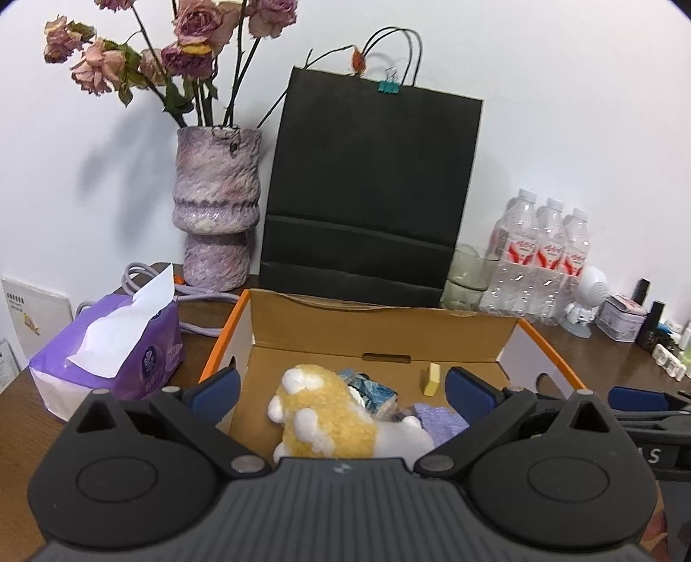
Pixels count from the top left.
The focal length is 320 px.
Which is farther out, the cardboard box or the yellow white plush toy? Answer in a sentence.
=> Measured from the camera, the farther of the cardboard box and the yellow white plush toy is the cardboard box.
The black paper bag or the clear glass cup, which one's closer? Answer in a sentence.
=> Of the clear glass cup and the black paper bag, the lower depth value goes to the black paper bag.
